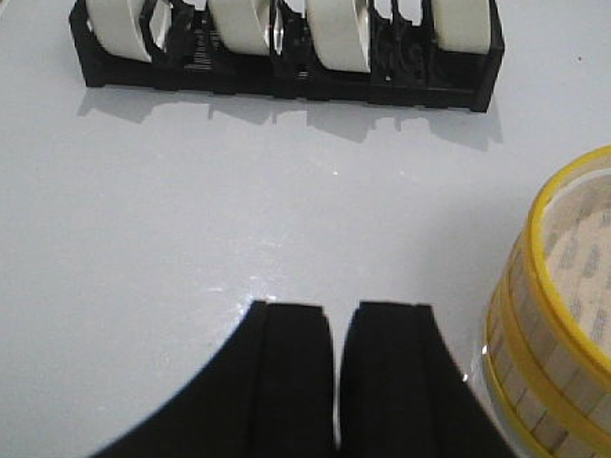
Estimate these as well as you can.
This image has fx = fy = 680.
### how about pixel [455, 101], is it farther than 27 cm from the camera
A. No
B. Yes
B.

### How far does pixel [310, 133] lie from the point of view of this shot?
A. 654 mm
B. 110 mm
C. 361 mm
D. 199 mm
A.

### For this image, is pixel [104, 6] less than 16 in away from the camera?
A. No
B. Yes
A.

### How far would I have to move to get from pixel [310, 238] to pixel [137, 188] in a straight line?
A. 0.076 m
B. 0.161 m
B.

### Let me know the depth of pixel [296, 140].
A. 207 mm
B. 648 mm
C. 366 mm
B.

